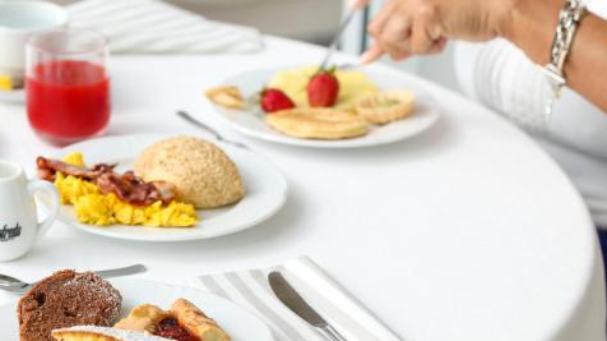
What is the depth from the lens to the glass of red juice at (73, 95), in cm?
146.1
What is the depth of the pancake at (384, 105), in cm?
159.6
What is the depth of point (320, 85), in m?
1.617
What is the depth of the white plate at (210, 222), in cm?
129.9
